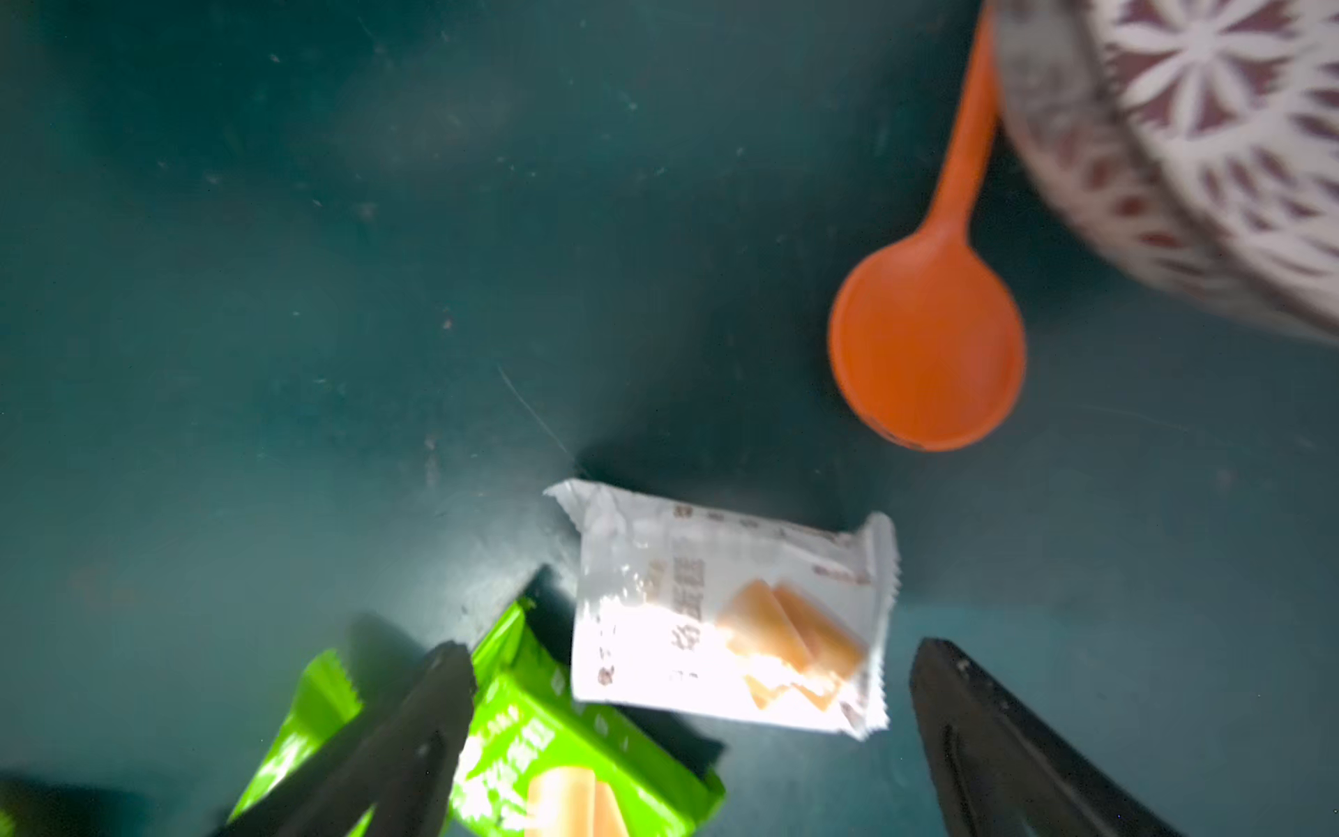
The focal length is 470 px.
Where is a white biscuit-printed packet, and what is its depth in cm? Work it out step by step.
Position in the image: (732, 612)
Opposite edges: (577, 593), (886, 628)
Span in pixels = sqrt((886 - 577)^2 + (628 - 593)^2) = 311 px
True span ≈ 7.4 cm
Distance = focal length * true span / span in pixels = 470 * 7.4 / 311 = 11.2 cm
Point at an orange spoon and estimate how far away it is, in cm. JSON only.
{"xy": [927, 353], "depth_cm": 10.9}
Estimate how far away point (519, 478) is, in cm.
12.9
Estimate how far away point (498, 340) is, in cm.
12.5
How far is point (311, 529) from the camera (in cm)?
13.4
